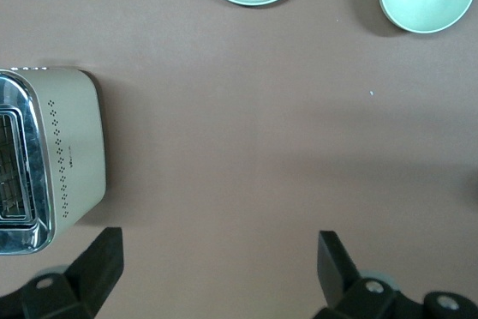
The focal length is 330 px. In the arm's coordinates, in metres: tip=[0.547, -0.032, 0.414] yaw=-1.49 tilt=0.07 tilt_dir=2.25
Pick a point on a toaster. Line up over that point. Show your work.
Toaster: at (36, 164)
Going straight down, the gripper lands at: (250, 127)
Gap right in the picture ≈ -0.270 m
Gap up in the picture ≈ -0.020 m
Picture right, in the arm's axes = (cos(yaw), sin(yaw)) = (cos(-1.49), sin(-1.49)) = (0.081, -0.997)
Picture up, in the arm's axes = (-sin(yaw), cos(yaw)) = (0.997, 0.081)
Move = gap right * picture right + gap up * picture up = -0.270 * (0.081, -0.997) + (-0.020) * (0.997, 0.081) = (-0.042, 0.268) m
New position = tip + move = (0.547, -0.032) + (-0.042, 0.268) = (0.505, 0.236) m
Distance to move = sqrt((-0.042)^2 + 0.268^2) = 0.271 m
Already lined up (within 0.02 m)? 0.271 >= 0.02, so no
